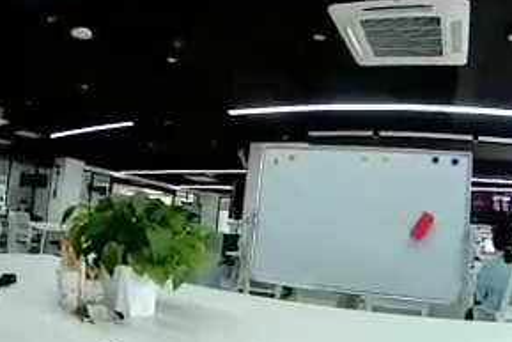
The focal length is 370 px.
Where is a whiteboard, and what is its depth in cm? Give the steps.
Position in the image: (341, 209)
Opposite edges: (257, 217), (468, 228)
Size in pixels = √((468 - 257)² + (228 - 217)²) = 211 px
Actual size ≈ 87.6 cm
Depth = focal length × actual size / size in pixels = 370 × 87.6 / 211 = 153.6 cm
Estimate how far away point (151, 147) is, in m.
5.07
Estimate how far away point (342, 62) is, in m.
3.39
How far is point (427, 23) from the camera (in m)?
2.24
